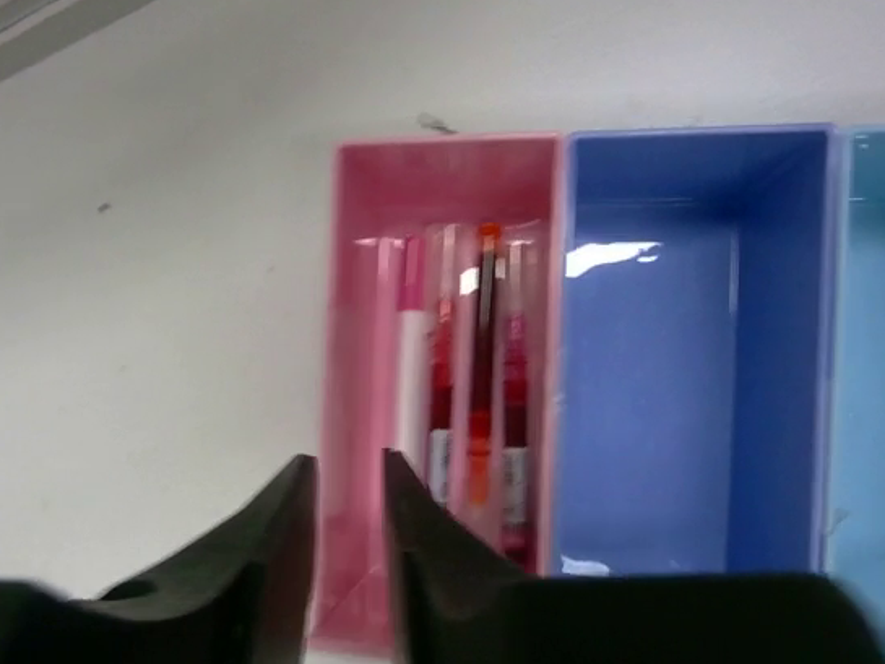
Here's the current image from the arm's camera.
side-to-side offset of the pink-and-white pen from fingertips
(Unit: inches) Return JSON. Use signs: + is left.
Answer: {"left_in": -1}
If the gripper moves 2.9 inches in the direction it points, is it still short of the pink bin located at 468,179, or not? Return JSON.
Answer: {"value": true}
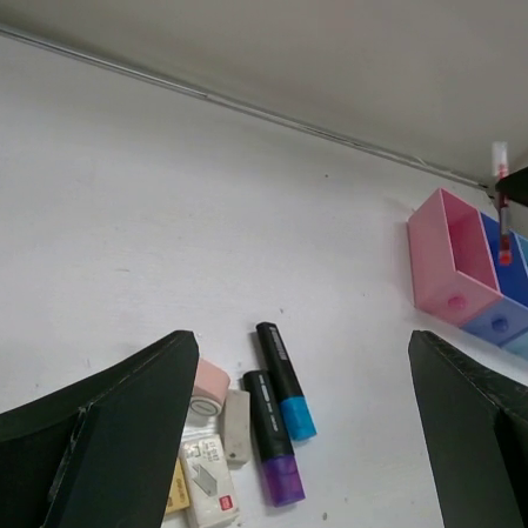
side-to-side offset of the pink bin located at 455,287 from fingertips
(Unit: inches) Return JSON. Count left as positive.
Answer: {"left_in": -6}
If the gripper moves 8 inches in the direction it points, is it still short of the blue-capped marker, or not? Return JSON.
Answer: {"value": false}
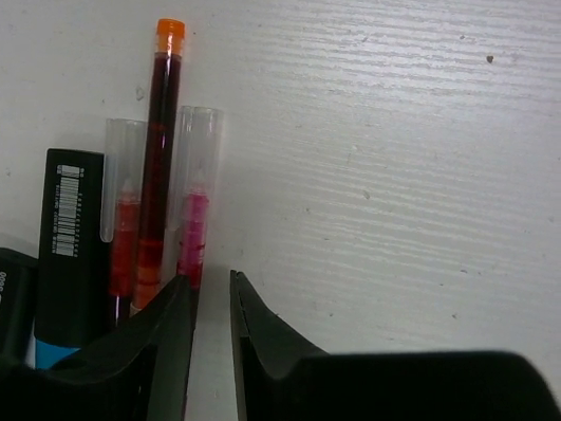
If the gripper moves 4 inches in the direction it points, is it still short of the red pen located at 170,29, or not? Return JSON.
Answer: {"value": false}
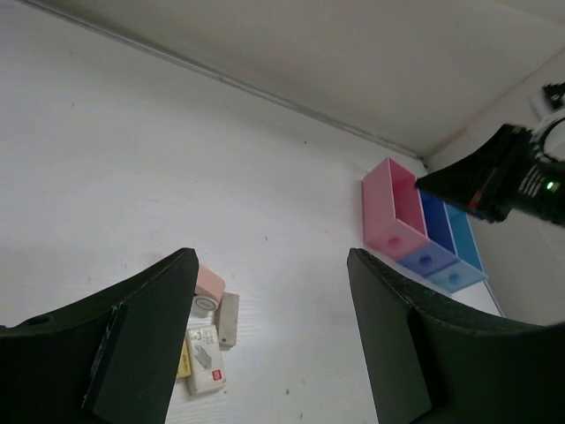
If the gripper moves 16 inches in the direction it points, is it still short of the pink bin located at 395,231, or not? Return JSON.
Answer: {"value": false}
